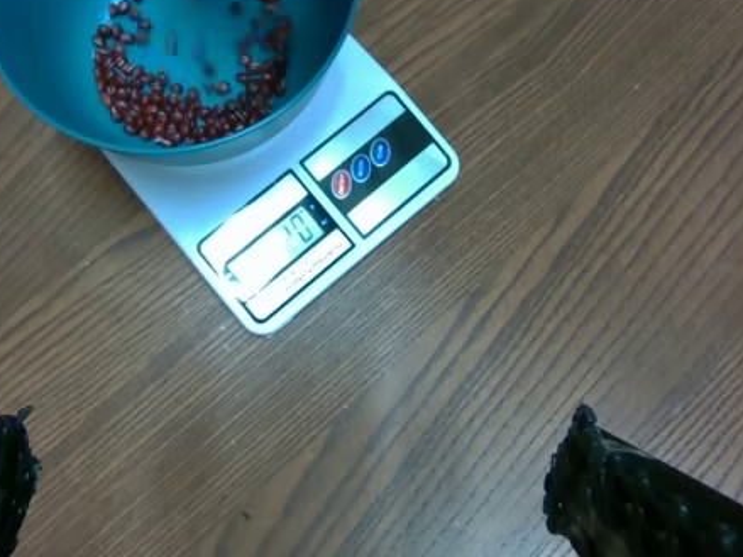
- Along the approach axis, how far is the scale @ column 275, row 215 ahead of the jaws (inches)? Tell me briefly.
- Still 8.2 inches.
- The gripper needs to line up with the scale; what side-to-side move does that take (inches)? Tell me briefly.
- That's 0.6 inches left.
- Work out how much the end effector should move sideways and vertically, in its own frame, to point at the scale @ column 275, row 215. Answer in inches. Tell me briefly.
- You'd move 0.6 inches left and 1.6 inches down.
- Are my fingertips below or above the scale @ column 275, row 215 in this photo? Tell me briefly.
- In the photo, the fingertips are below the scale @ column 275, row 215.
